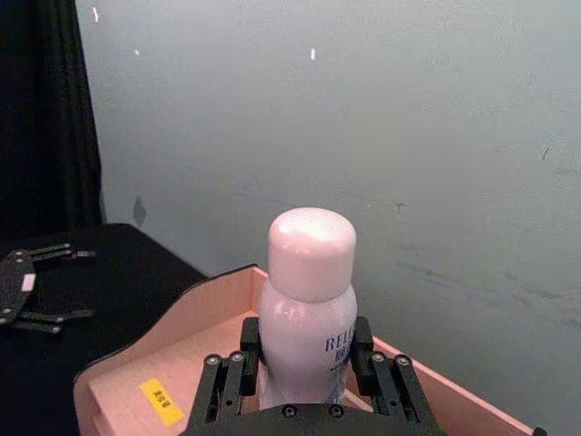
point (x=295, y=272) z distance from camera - 125 mm
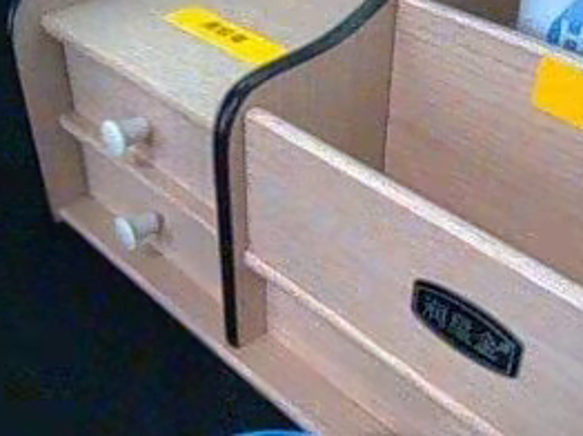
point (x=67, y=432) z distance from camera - 258 mm
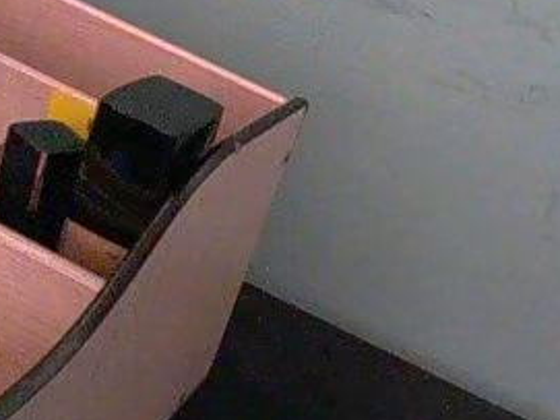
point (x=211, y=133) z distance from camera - 252 mm
